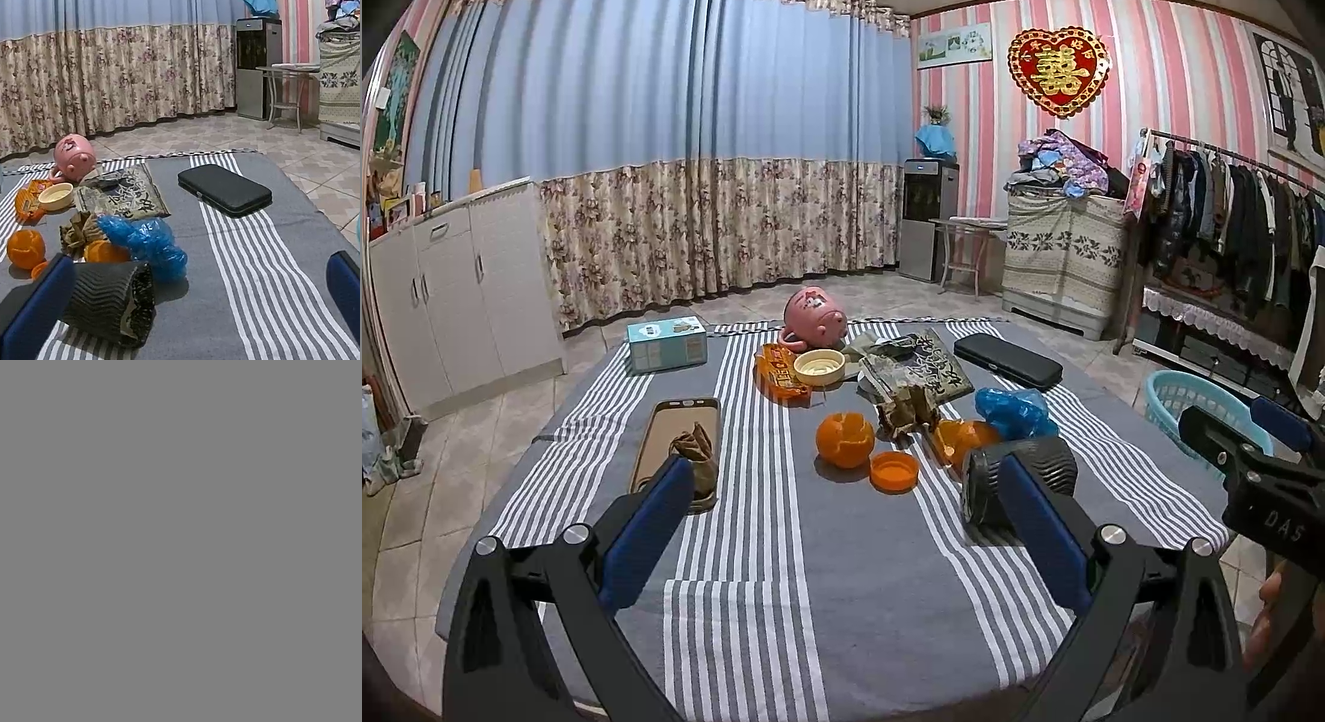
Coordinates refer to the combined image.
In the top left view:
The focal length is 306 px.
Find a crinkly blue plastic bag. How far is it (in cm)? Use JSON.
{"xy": [148, 235], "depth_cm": 27.4}
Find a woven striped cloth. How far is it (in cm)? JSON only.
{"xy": [247, 334], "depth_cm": 22.4}
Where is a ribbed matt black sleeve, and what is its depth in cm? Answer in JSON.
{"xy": [109, 299], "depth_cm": 20.0}
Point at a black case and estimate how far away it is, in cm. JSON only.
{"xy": [224, 189], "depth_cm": 45.7}
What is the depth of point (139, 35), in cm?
255.6
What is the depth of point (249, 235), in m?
0.367
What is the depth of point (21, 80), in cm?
204.4
